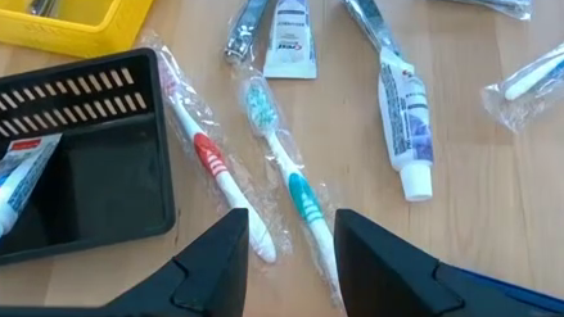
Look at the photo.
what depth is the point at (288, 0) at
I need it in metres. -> 0.298 metres
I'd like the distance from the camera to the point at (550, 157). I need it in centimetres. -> 26.9 centimetres
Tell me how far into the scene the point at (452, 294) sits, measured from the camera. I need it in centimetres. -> 6.5 centimetres
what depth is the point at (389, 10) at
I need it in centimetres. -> 31.5 centimetres
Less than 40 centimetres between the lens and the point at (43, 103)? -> yes
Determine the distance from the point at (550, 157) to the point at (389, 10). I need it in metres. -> 0.147 metres
